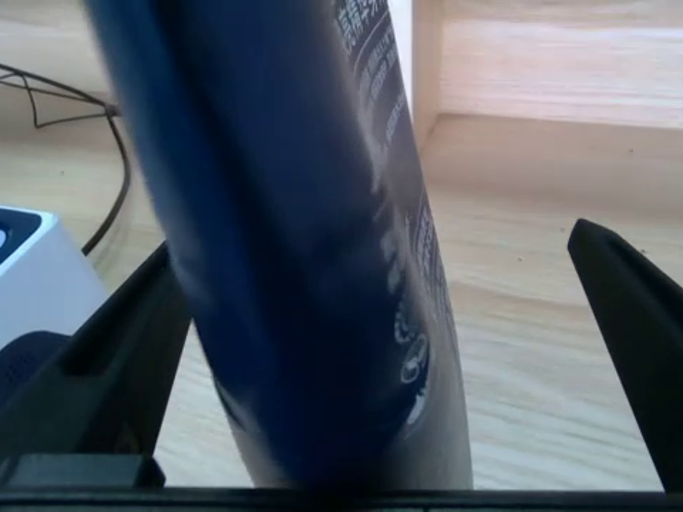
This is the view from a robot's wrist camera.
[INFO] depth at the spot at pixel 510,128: 365mm
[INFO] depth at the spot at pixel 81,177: 397mm
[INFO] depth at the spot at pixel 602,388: 188mm
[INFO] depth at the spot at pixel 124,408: 78mm
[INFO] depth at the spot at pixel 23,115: 526mm
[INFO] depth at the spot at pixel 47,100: 553mm
